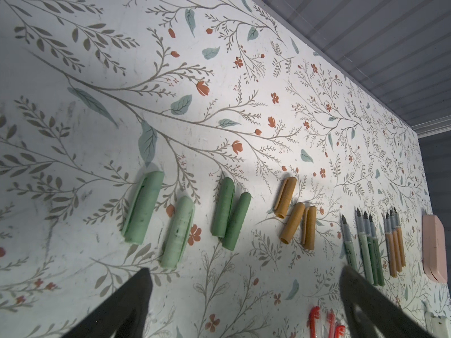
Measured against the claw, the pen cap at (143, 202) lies left.
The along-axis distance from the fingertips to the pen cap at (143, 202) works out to 6.4 centimetres.
